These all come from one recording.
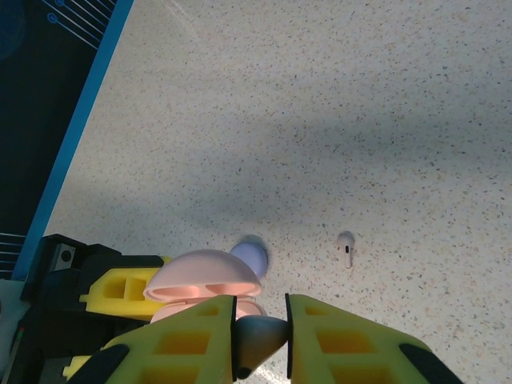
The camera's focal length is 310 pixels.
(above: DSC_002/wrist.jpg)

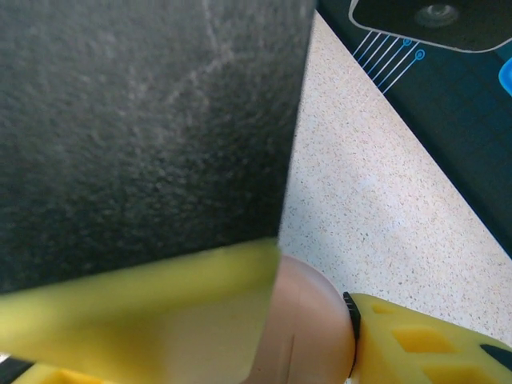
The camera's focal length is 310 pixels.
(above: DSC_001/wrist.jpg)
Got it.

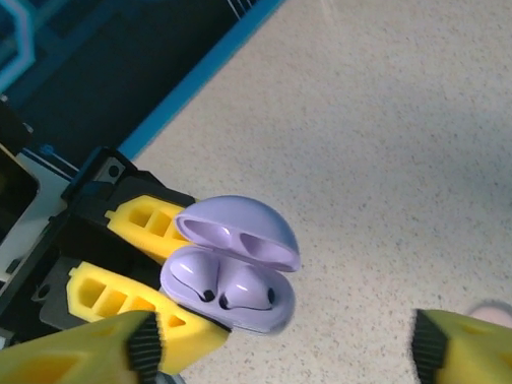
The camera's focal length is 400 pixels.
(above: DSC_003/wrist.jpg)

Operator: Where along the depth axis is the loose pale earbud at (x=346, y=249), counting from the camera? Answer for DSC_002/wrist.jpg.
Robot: 31.7 centimetres
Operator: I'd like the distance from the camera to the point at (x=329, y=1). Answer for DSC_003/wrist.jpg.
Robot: 69.9 centimetres
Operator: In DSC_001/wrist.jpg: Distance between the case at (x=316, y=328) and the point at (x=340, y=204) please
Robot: 36.6 centimetres
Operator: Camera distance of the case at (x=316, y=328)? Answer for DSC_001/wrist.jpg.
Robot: 7.1 centimetres
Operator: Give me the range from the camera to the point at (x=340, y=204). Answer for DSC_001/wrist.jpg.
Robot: 42.3 centimetres
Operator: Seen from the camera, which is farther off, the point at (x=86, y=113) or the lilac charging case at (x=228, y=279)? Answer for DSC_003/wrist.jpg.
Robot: the point at (x=86, y=113)
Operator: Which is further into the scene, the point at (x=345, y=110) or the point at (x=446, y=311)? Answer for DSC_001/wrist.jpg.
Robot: the point at (x=345, y=110)
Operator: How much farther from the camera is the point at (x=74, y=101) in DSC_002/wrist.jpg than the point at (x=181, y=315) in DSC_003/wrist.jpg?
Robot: 52.5 centimetres
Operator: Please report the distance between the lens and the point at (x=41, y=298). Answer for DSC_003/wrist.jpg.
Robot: 16.6 centimetres
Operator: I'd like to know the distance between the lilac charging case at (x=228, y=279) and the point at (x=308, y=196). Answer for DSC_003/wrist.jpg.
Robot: 39.6 centimetres
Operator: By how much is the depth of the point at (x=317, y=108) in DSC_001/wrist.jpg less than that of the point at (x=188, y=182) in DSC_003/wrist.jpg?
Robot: 12.1 centimetres
